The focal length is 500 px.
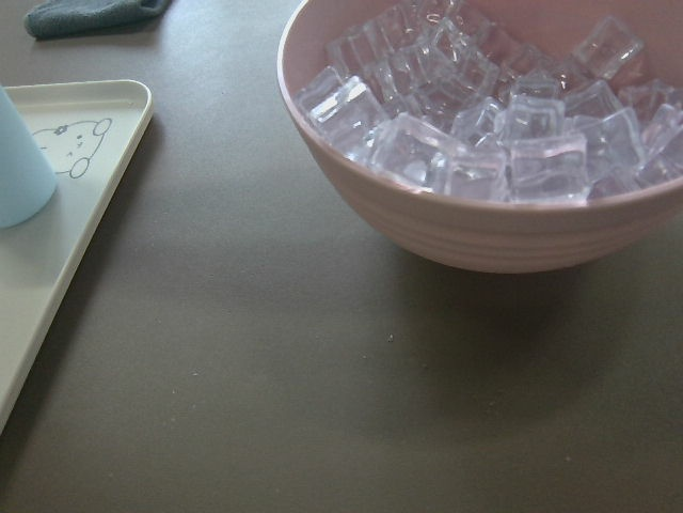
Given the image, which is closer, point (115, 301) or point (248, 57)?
point (115, 301)

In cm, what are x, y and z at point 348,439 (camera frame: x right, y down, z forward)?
(0.3, 7.7, 21.3)

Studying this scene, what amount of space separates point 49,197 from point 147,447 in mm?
187

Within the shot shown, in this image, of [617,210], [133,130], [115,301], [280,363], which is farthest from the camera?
[133,130]

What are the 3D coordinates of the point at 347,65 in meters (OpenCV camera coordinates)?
(0.003, -0.097, 0.248)

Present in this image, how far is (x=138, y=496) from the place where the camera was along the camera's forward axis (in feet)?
0.691

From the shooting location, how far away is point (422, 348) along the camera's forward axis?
0.232 metres

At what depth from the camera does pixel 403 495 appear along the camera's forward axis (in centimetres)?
19.8

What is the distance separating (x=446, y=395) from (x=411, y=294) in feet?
0.177

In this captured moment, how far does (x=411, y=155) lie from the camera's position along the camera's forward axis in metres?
0.162

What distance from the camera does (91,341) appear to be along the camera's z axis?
258mm

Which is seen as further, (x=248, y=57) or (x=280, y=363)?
(x=248, y=57)

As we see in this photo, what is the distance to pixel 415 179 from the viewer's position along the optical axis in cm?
16.8

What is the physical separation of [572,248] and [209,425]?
0.169 meters

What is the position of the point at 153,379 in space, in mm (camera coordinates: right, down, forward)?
(-92, 58, 241)

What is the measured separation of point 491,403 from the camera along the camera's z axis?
21.4 centimetres

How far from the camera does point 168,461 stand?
218 millimetres

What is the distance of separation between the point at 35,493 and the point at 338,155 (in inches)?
7.76

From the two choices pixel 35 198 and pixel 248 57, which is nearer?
pixel 35 198

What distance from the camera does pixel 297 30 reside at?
229 mm

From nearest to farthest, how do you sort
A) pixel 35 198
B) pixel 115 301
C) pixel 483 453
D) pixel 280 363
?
pixel 483 453, pixel 280 363, pixel 115 301, pixel 35 198

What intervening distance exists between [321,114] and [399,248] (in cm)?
9.9

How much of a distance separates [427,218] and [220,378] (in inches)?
5.17
